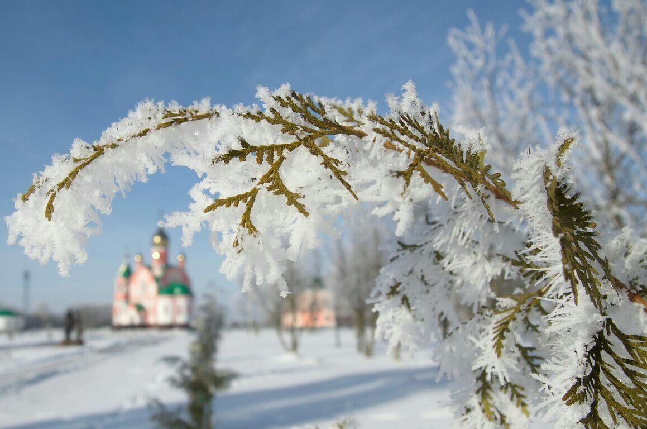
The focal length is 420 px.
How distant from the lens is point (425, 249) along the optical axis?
1.36 m

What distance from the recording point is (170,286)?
58.2 metres

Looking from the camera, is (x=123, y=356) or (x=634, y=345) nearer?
(x=634, y=345)

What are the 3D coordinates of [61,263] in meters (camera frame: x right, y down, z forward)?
(-0.54, 0.10, 0.86)

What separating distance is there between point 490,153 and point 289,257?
707 centimetres

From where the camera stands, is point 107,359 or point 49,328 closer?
point 107,359

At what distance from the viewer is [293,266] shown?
2806 centimetres

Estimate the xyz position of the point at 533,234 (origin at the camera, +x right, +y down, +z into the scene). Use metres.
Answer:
(0.48, 0.05, 0.97)

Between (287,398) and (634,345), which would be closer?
(634,345)

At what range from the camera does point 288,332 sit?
49.2 metres

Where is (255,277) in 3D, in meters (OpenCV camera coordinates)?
(-0.14, 0.13, 0.89)

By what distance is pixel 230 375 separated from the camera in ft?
35.5

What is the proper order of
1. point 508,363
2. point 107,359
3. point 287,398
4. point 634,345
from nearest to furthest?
point 634,345, point 508,363, point 287,398, point 107,359

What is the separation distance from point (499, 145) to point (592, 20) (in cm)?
241

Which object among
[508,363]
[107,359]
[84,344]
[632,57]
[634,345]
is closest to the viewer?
[634,345]

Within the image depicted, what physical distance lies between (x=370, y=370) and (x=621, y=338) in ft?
64.2

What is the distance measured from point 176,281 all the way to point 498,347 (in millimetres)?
61981

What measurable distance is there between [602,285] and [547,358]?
17.5 inches

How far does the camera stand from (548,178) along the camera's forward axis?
898 millimetres

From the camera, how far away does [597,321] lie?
2.84 feet

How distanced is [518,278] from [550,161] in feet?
2.07

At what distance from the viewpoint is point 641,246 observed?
1.19 m

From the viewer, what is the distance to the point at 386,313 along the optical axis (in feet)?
4.65
